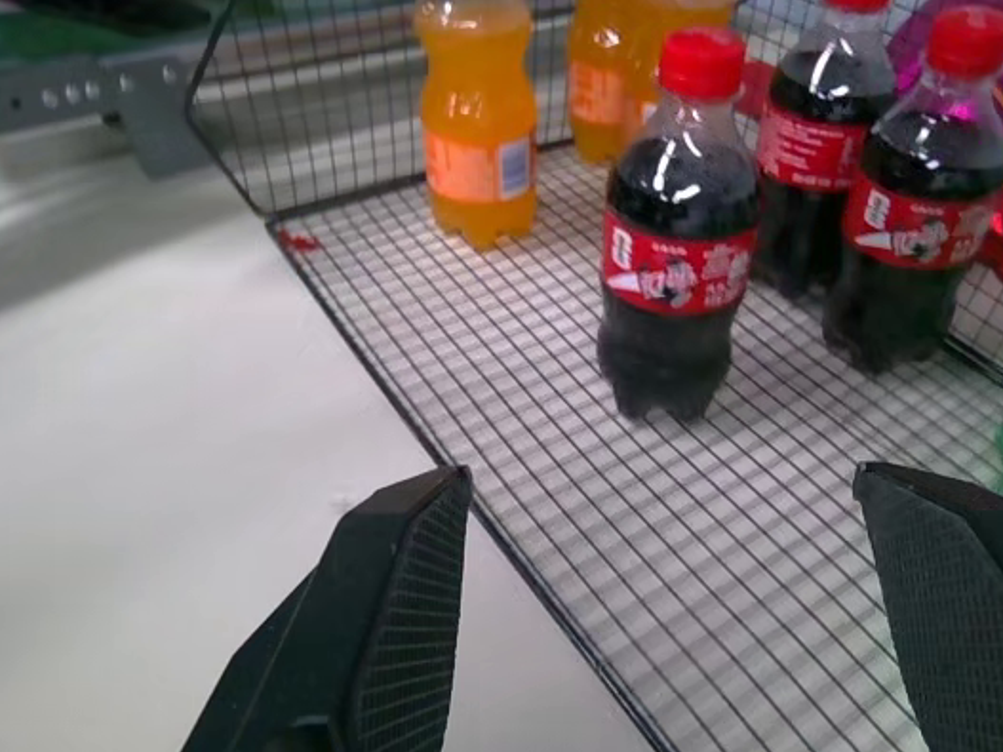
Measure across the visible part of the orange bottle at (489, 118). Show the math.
Physical size: about 5.9 cm
Edge pixels: (424, 122), (536, 116)
Apparent size = sqrt((536 - 424)^2 + (122 - 116)^2) = 112 px
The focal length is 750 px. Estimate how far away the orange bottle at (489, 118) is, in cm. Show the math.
Depth = focal length * physical size / apparent size = 750 * 5.9 / 112 = 39.5 cm
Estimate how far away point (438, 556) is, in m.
0.087
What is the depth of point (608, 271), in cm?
30.4
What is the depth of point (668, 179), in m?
0.273
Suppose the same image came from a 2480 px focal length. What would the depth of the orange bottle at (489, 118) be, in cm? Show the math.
Depth = focal length * physical size / apparent size = 2480 * 5.9 / 112 = 130.6 cm
